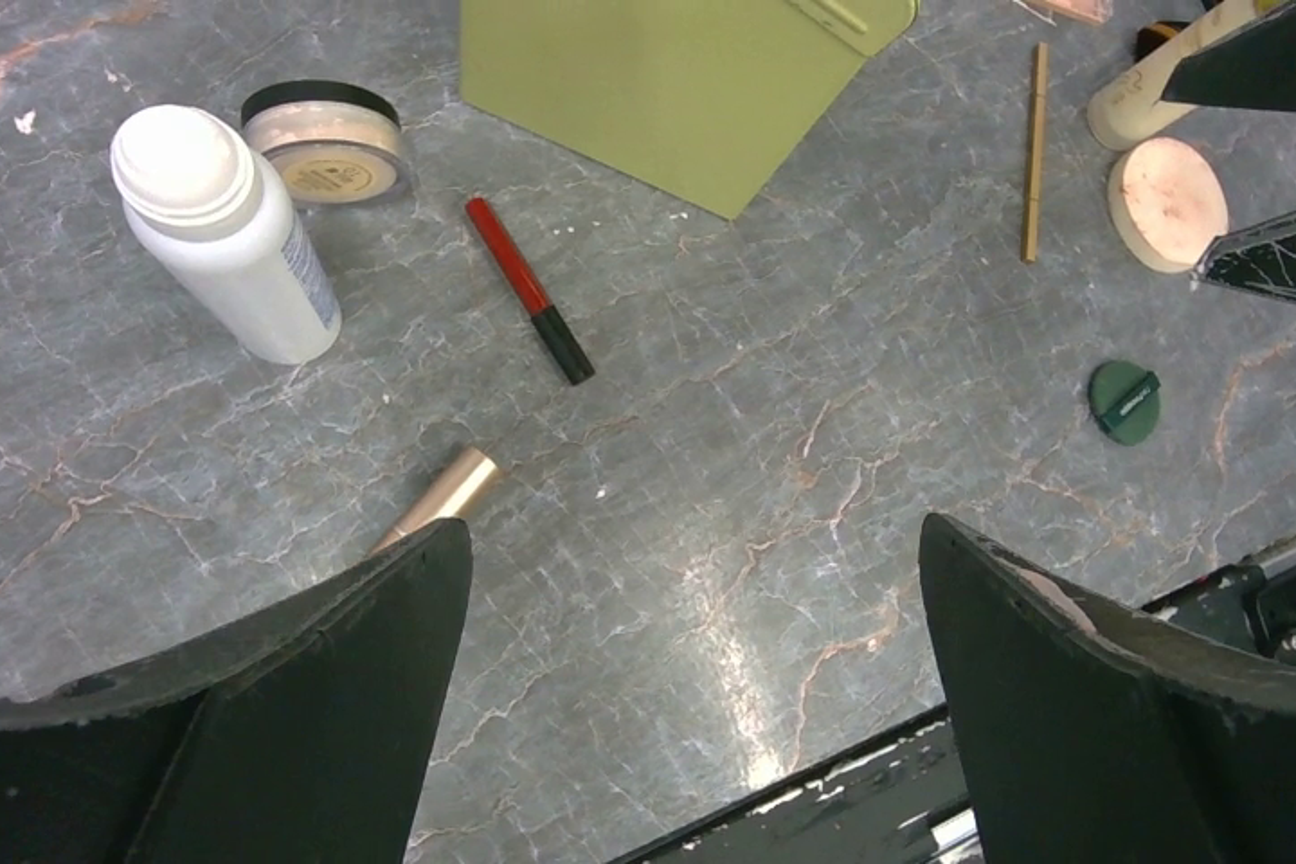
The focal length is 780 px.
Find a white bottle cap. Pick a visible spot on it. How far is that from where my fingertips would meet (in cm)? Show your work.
Where the fingertips would meet: at (691, 531), depth ≈ 14.9 cm
White bottle cap: at (182, 162), depth ≈ 20.3 cm
Forward = object depth − fingertip depth = 20.3 − 14.9 = 5.4 cm
Right of the fingertips ≈ -13.5 cm
Down from the fingertips ≈ -9.0 cm
Distance = √(forward² + right² + down²) = √(5.4² + (-13.5)² + (-9.0)²) = 17.1 cm
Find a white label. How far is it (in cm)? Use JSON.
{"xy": [299, 252], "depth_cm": 26.1}
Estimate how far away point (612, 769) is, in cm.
35.6
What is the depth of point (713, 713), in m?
0.37
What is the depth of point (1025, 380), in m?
0.46
